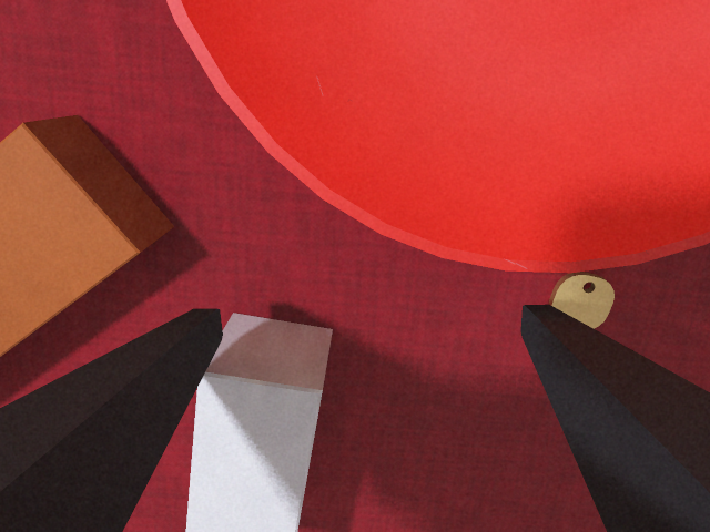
What's the distance from my viewpoint to the box seen at column 256, row 426? Answer in centimetres.
15.3 centimeters

how far away is the spot at pixel column 495, row 366 from the camera in this shot
Answer in centimetres.
18.8 centimeters

the camera and the spot at pixel column 430, row 411 more than 40 centimeters apart? True or false?
false

What's the camera depth reading for the block seen at column 14, row 251? Answer in centimetres.
15.0 centimeters

Which of these is closer to the viewer: the spot at pixel column 403, row 55 or the key seen at column 582, row 299?
the spot at pixel column 403, row 55

Give the depth of the spot at pixel column 201, row 257 relative to the camera. Answer in centimetres.
17.8 centimeters

